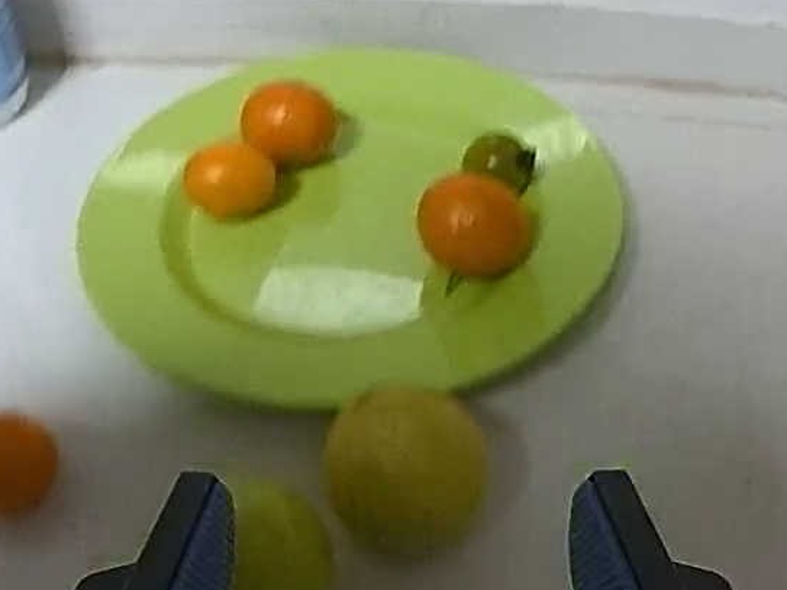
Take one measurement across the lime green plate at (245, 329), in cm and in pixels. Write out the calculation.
Actual size ≈ 22.2 cm
Edge pixels: (77, 266), (624, 189)
Size in the image = √((624 - 77)² + (266 - 189)²) = 552 px
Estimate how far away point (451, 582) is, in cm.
25.6
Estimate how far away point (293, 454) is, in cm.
29.3
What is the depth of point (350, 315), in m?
0.33
